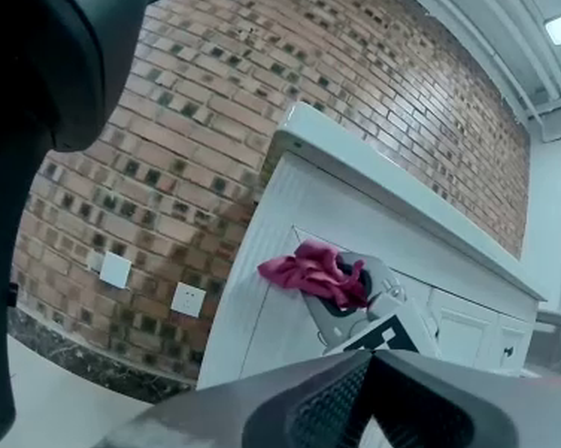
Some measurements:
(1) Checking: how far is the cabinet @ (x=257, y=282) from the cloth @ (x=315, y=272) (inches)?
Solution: I'd say 3.2in.
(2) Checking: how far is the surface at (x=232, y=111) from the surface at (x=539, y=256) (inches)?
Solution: I'd say 82.3in.
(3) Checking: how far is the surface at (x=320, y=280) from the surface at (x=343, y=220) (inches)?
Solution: I'd say 4.4in.
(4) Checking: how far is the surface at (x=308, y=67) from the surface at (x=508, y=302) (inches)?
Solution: I'd say 43.0in.
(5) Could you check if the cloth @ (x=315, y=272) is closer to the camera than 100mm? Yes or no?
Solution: no
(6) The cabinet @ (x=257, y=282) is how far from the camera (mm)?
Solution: It's about 285mm away.
